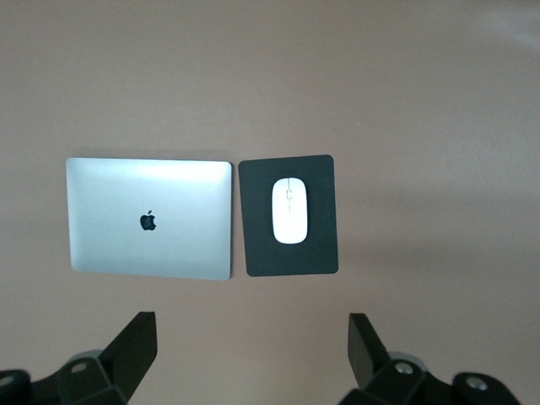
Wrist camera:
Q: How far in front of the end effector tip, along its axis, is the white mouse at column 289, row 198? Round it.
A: Around 16 inches to go.
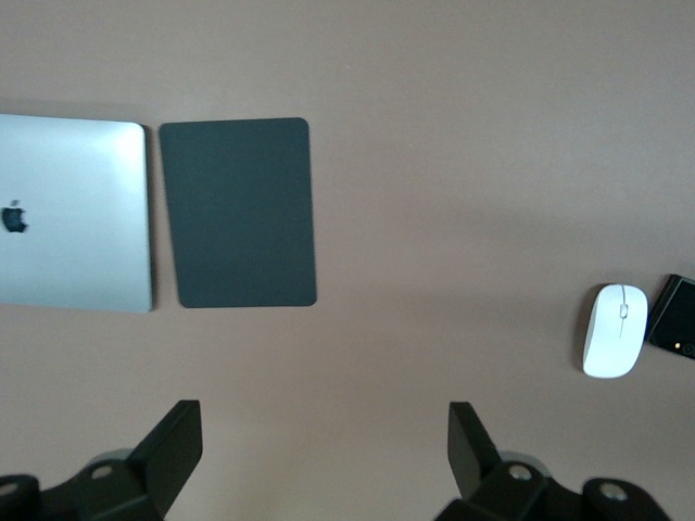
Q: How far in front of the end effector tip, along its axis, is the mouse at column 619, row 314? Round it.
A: Around 12 inches to go.
